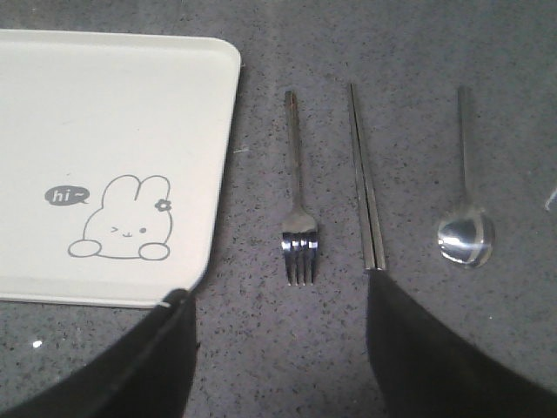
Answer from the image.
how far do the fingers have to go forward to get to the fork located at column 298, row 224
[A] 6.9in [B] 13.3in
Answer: A
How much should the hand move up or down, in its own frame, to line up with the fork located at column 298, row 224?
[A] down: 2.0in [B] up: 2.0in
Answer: A
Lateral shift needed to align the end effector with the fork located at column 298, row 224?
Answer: Right: 0.5in.
